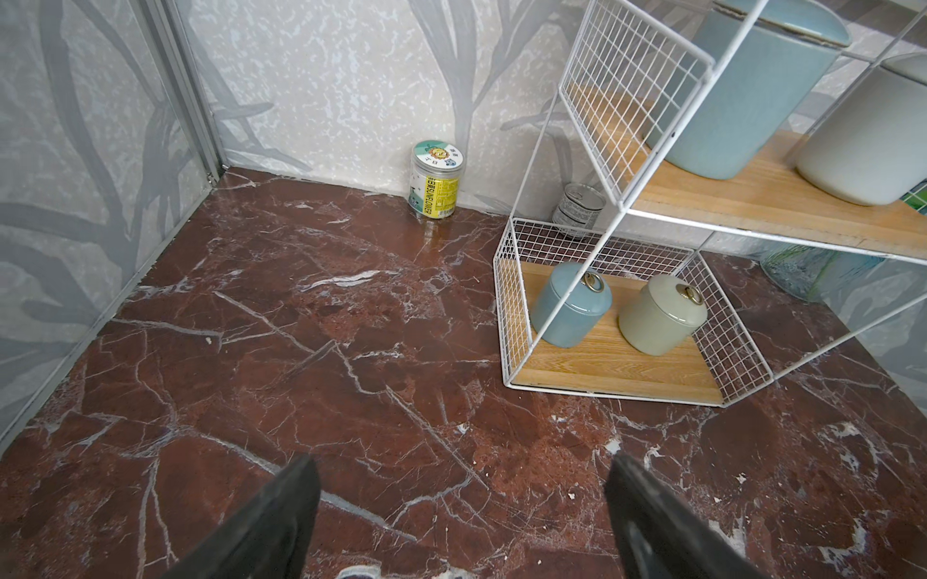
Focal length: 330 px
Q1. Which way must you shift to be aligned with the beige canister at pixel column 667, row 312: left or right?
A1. Right, I think.

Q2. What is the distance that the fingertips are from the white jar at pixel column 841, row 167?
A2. It's 37.1 centimetres.

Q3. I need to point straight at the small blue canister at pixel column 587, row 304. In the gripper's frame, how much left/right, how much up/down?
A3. The in-plane displacement from the gripper axis to the small blue canister at pixel column 587, row 304 amounts to 14.0 centimetres to the right and 9.1 centimetres down.

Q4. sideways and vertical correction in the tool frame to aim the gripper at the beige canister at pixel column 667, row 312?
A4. The in-plane displacement from the gripper axis to the beige canister at pixel column 667, row 312 amounts to 24.7 centimetres to the right and 11.1 centimetres down.

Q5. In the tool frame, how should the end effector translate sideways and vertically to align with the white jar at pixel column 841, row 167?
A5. The sideways and vertical offset from the gripper's axis to the white jar at pixel column 841, row 167 is 30.3 centimetres to the right and 5.2 centimetres up.

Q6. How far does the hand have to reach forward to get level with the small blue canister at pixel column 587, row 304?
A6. The small blue canister at pixel column 587, row 304 is 25.2 centimetres ahead.

